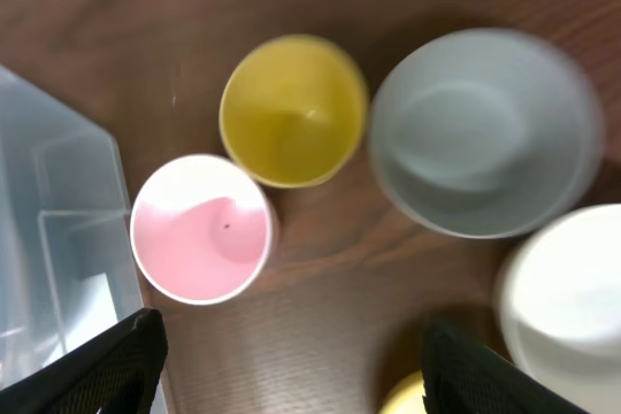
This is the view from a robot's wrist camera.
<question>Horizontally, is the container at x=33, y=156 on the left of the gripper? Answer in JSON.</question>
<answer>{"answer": true}</answer>
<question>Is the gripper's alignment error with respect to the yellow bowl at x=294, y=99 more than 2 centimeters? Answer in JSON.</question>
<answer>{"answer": true}</answer>
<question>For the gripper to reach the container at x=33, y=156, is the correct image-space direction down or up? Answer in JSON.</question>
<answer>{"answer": "up"}</answer>
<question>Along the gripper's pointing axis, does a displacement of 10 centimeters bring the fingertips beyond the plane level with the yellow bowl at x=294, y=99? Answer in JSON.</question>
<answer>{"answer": false}</answer>
